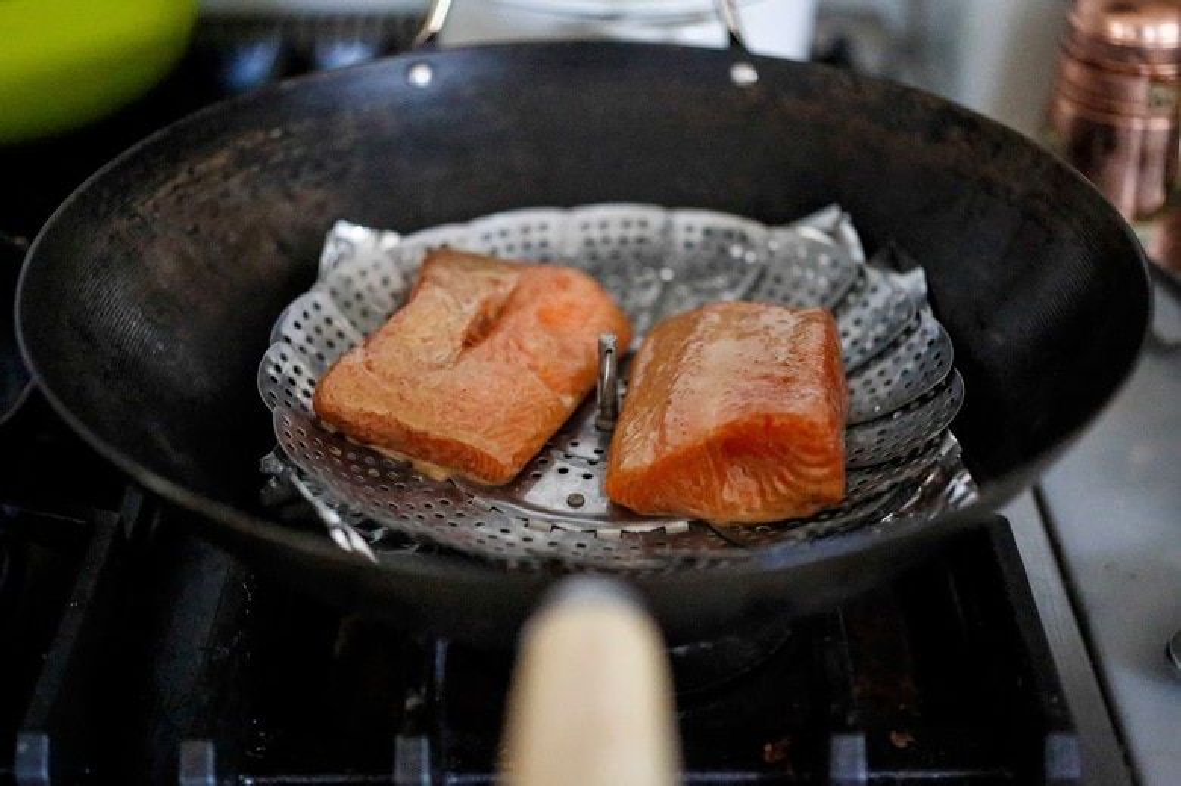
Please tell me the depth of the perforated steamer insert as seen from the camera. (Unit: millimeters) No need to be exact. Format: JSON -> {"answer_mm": 596}
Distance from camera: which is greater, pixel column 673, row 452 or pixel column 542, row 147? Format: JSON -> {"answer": "pixel column 542, row 147"}
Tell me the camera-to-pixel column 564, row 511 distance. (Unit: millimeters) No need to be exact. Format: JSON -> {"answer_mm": 568}
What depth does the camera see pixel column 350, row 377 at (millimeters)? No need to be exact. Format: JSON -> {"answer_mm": 575}
